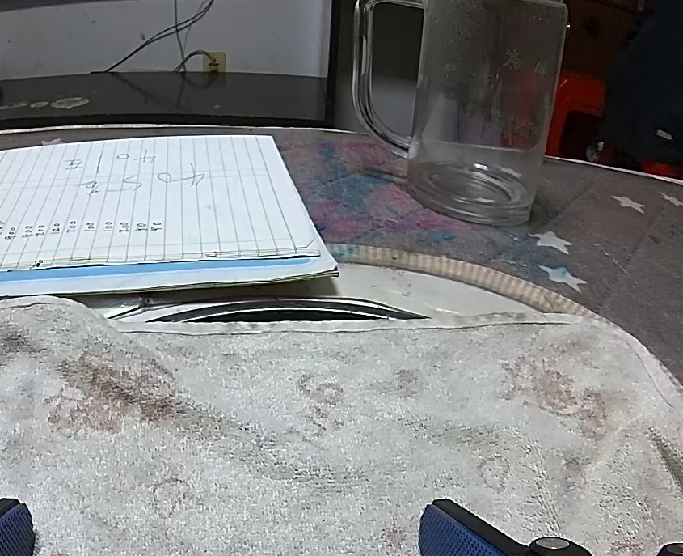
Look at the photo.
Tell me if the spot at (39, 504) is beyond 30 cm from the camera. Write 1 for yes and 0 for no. 0
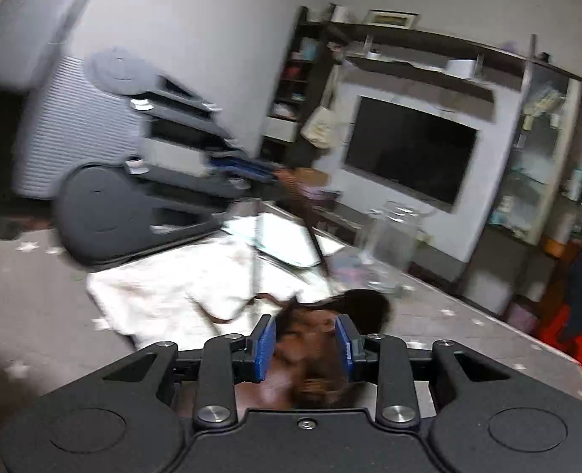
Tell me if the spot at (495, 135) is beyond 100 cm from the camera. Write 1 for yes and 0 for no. 1
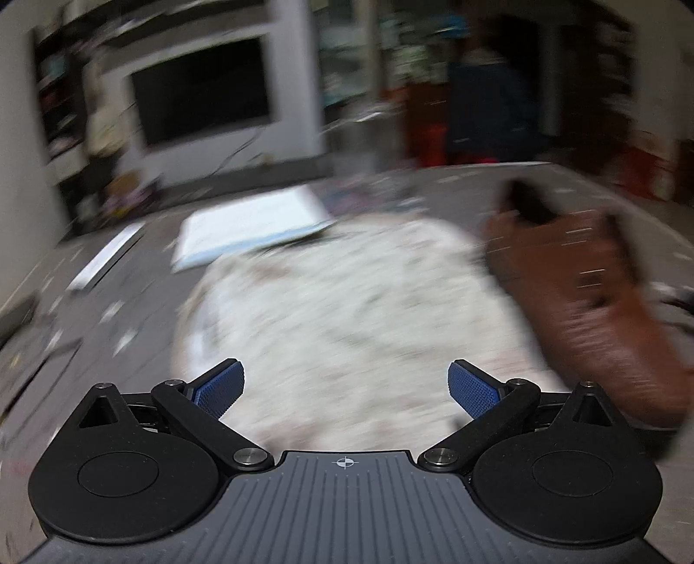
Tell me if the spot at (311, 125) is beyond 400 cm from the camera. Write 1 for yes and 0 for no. 0
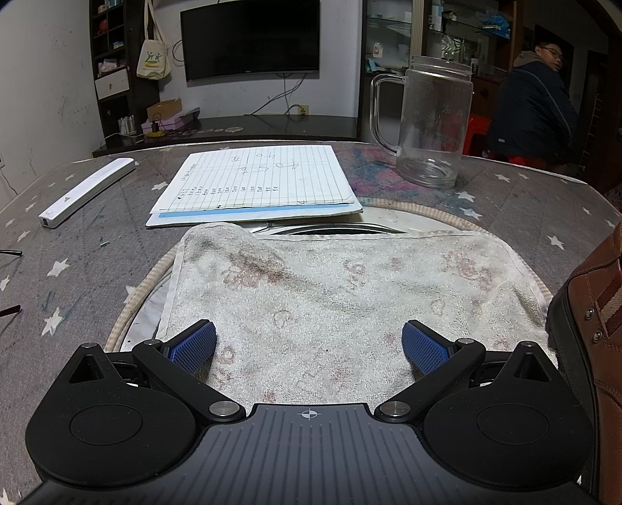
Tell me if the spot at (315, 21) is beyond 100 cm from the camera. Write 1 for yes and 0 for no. 1
